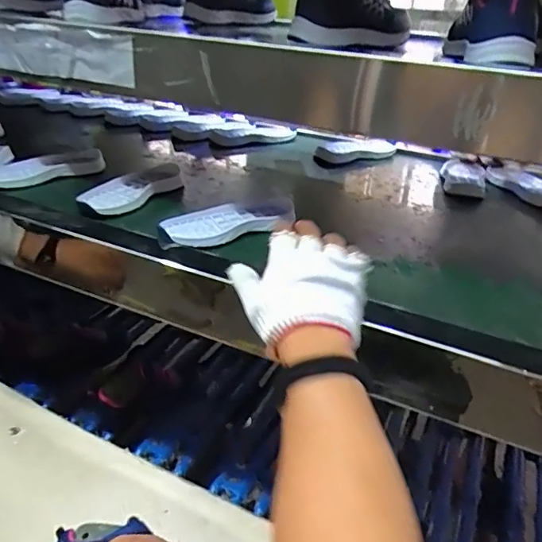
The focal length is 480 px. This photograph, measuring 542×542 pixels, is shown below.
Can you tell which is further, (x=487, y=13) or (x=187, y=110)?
(x=187, y=110)

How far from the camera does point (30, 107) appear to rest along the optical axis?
1.266 meters

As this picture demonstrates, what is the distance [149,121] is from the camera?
109.5cm

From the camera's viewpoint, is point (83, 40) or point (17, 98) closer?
point (83, 40)

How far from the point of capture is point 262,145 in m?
1.035

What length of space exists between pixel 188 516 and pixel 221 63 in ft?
1.842

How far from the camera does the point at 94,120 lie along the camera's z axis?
1.189 meters

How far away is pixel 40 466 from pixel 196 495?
22.6cm

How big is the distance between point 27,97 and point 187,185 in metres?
0.777

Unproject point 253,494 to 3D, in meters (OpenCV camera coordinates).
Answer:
(-0.026, 0.334, 0.720)

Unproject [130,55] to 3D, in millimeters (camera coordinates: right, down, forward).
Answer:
(-178, -274, 611)

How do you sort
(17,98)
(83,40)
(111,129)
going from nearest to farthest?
(83,40)
(111,129)
(17,98)

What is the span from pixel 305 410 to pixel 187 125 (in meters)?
0.880

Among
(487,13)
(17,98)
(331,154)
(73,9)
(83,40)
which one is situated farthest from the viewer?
(17,98)

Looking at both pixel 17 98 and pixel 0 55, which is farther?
pixel 17 98

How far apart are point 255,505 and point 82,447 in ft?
0.877

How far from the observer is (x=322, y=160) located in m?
0.965

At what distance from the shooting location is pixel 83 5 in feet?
2.318

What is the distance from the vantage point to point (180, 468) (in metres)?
0.762

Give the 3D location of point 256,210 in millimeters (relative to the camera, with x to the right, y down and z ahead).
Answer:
(-21, -85, 684)

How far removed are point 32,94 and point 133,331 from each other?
784mm

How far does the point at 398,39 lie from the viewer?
0.658 m

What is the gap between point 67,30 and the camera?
0.642 metres
